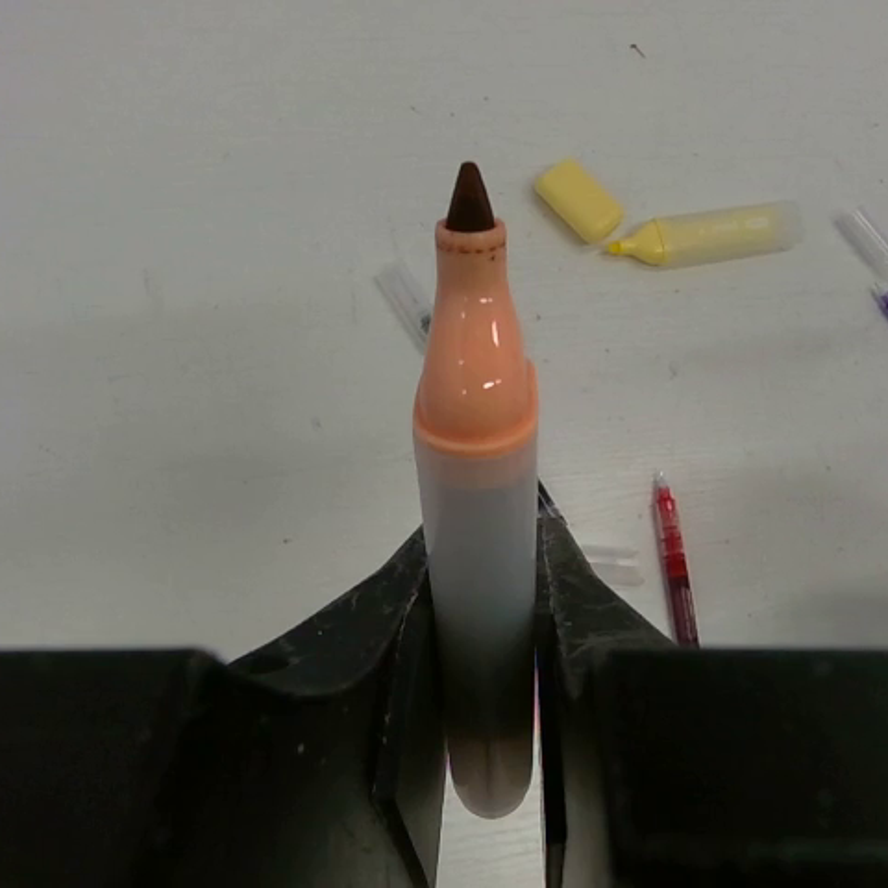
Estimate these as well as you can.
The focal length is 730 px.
Q1. What would you say the width of the yellow highlighter @ (716, 235) is, in centimeters?
A1. 2.4

Q2. Distance from the orange marker @ (478, 393) to the yellow highlighter @ (716, 235), in centimeters?
A2. 31.1

Q3. I need to know which of the orange marker @ (478, 393) and the yellow highlighter @ (716, 235) is farther from the camera.
A3. yellow highlighter

